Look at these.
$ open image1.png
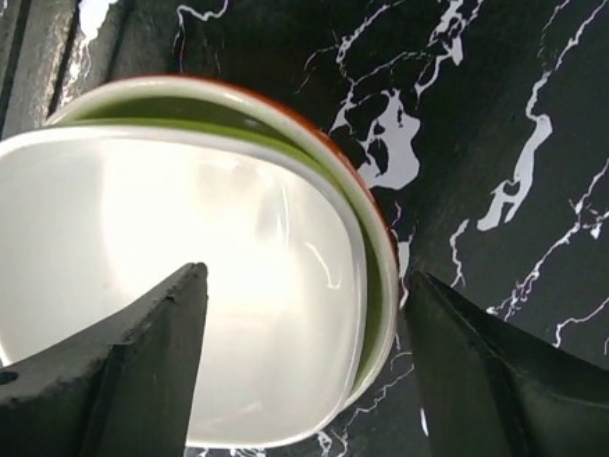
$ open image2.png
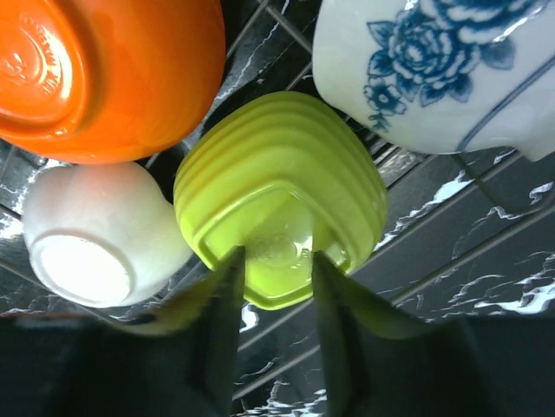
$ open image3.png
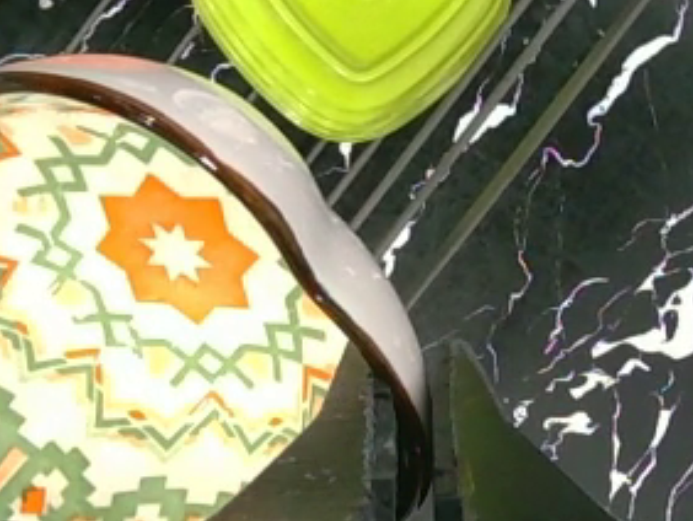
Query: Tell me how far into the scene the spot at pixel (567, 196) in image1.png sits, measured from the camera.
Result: Roughly 224 millimeters
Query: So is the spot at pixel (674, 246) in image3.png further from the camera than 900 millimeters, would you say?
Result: No
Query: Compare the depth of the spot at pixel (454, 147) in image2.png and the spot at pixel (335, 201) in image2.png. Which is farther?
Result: The spot at pixel (335, 201) in image2.png
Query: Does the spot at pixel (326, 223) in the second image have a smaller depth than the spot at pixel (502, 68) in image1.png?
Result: Yes
